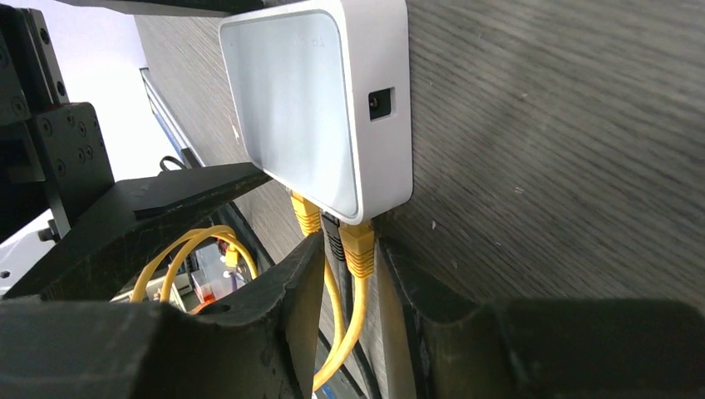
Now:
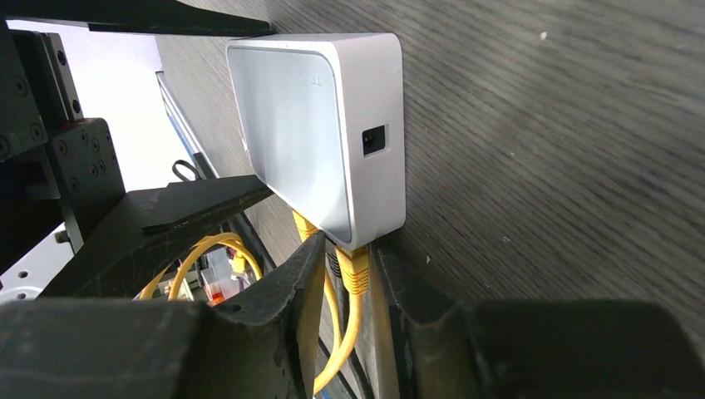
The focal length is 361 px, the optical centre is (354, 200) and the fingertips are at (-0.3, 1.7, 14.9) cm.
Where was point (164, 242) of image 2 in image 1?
[157, 226]
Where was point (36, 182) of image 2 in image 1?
[18, 163]
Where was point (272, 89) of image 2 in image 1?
[269, 62]
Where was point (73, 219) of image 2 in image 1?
[59, 203]
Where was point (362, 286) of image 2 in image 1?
[368, 268]
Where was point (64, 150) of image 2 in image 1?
[48, 130]
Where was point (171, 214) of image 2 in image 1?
[164, 199]
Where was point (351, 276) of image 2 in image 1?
[356, 257]
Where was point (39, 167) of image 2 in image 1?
[21, 146]
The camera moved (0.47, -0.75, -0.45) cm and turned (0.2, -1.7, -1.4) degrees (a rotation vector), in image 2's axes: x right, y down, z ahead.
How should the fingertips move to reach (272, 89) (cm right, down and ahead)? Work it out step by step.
Same point in image 1: (269, 62)
Lens distortion: small
With the camera's turn undone = (269, 62) rotated by (-0.2, 1.7, 1.4) degrees = (284, 62)
Shift in y = 62 - 89 = -27 px
Pixels from centre = 62 - 200 = -138 px
Depth = (focal length * move down - pixels from centre * move ahead) / shift = (361 * (-0.75) - (-138) * (-0.45)) / (-27) = (-270.75 - 62.1) / (-27) = -332.85 / (-27) = 12.3 cm
Right of the camera = (x - centre x) * depth / focal length = (272 - 354) * 12.3 / 361 = -2.8 cm
Down from the camera = (y - centre y) * depth / focal length = (89 - 200) * 12.3 / 361 = -3.8 cm
From the fingertips = (right, down, depth) - fingertips = (-2.8, -3.8, 12.3) - (-0.3, 1.7, 14.9) = (-2.5, -5.5, -2.6) cm
Between the fingers? no
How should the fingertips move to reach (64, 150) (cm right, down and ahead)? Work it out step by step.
Same point in image 1: (48, 130)
Lens distortion: small
With the camera's turn undone = (48, 130) rotated by (-0.2, 1.7, 1.4) degrees = (68, 126)
Shift in y = 126 - 150 = -24 px
Pixels from centre = 126 - 200 = -74 px
Depth = (focal length * move down - pixels from centre * move ahead) / shift = (361 * (-0.75) - (-74) * (-0.45)) / (-24) = (-270.75 - 33.3) / (-24) = -304.05 / (-24) = 12.7 cm
Right of the camera ≈ -10.4 cm
Down from the camera ≈ -1.8 cm
From the fingertips = (right, down, depth) - fingertips = (-10.4, -1.8, 12.7) - (-0.3, 1.7, 14.9) = (-10.1, -3.5, -2.2) cm
Between the fingers? no
